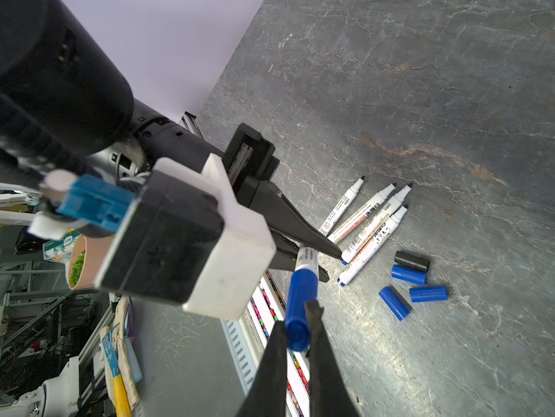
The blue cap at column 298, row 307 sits 9.6 centimetres from the camera.
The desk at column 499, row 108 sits 22.4 centimetres from the camera.
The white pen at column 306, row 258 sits 13.5 centimetres from the camera.
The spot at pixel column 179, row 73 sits 59.8 centimetres from the camera.
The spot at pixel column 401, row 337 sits 25.6 centimetres from the camera.
